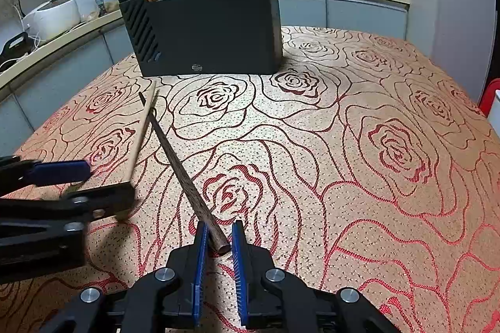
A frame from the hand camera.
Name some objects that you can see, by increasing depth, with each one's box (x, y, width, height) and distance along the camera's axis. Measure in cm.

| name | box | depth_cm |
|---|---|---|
| dark wooden chopstick | [139, 92, 91, 162] | 12.5 |
| light wooden chopstick | [123, 81, 33, 101] | 20.8 |

